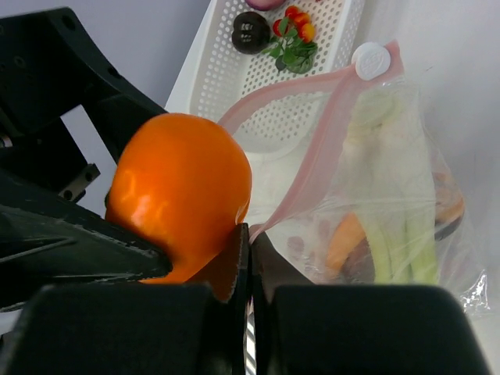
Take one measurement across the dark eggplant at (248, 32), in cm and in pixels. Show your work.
Physical size ≈ 6.1 cm
Edge pixels: (232, 30), (270, 35)
Apparent size = √((270 − 232)² + (35 − 30)²) = 38 px
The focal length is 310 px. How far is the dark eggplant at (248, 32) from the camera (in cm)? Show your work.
Depth = focal length × physical size / apparent size = 310 × 6.1 / 38 = 49.8 cm
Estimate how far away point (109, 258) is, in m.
0.117
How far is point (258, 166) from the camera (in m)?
0.492
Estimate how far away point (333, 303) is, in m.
0.033
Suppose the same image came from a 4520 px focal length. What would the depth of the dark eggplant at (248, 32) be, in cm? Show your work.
Depth = focal length × physical size / apparent size = 4520 × 6.1 / 38 = 725.6 cm
